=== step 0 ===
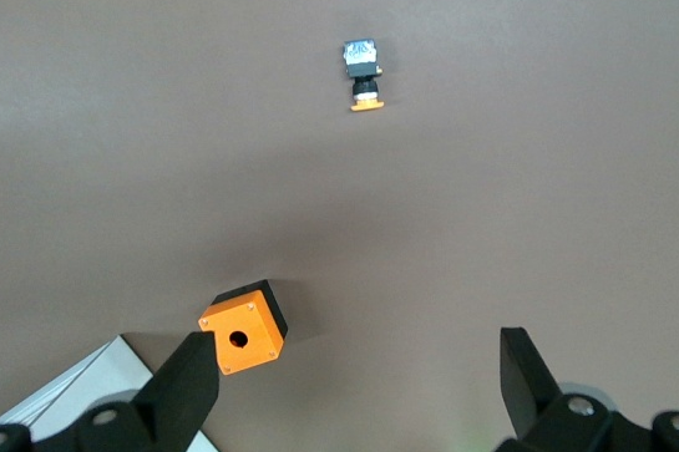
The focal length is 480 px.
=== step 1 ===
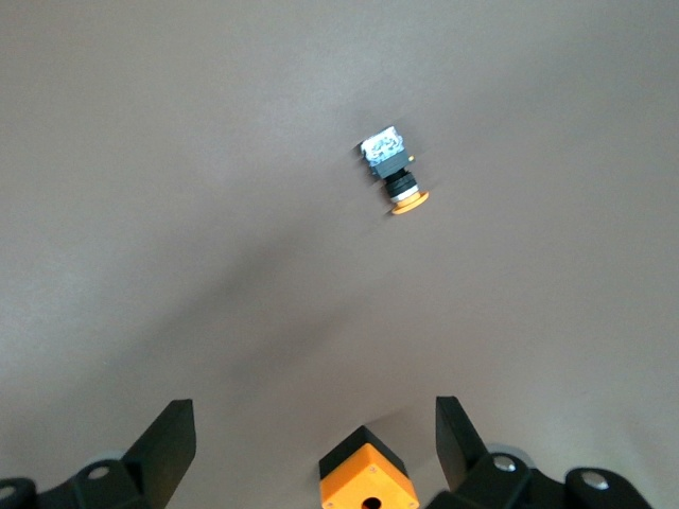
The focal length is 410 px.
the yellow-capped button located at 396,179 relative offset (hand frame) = right: 6.3 cm, then up: 10.5 cm, then forward: 23.1 cm
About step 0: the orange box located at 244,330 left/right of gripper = left
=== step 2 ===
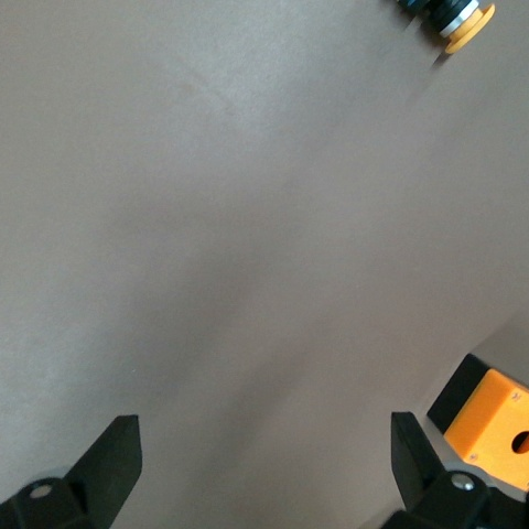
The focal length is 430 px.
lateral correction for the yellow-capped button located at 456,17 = right: 12.0 cm
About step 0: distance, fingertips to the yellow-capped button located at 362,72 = 40.5 cm
